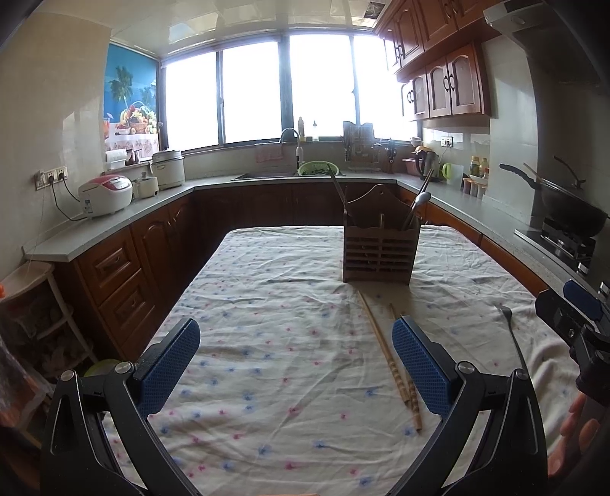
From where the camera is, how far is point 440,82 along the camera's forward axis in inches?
38.56

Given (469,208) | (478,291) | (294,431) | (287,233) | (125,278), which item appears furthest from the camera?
(125,278)

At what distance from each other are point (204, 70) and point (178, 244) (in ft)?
6.09

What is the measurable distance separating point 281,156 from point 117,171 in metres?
1.38

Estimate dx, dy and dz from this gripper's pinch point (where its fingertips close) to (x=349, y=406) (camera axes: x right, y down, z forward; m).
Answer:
(0.064, 0.142, 0.089)

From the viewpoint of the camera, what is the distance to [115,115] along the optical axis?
127.6cm

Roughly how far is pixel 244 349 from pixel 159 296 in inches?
43.25

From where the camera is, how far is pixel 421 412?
7.55 inches

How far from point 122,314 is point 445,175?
1938 millimetres

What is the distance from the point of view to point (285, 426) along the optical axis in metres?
0.20

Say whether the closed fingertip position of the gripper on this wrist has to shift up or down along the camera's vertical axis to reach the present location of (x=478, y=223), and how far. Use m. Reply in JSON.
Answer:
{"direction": "up", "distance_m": 0.130}

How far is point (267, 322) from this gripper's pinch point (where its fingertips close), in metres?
0.25

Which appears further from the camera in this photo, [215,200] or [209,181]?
[209,181]

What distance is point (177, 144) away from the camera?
83.29 inches

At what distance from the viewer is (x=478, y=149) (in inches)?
43.07

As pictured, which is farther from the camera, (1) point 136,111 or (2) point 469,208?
(1) point 136,111

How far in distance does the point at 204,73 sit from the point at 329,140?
1.50 meters

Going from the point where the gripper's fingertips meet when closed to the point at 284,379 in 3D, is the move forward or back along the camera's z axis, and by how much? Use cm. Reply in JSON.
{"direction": "forward", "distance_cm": 13.1}

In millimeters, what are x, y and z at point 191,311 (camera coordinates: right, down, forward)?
(-183, 110, 385)

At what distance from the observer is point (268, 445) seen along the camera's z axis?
17.8 centimetres

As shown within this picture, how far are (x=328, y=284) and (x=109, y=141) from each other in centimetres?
197.0

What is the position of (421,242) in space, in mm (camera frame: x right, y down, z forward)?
(372, -25, 616)

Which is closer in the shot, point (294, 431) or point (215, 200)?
point (294, 431)

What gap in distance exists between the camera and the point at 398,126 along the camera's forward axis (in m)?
1.89

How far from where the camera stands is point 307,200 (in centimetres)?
154.2

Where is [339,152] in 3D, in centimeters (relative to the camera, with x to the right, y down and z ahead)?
(39.2, -83.8, 187.8)

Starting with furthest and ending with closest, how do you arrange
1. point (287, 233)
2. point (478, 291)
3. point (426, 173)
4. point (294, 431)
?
point (426, 173)
point (287, 233)
point (478, 291)
point (294, 431)
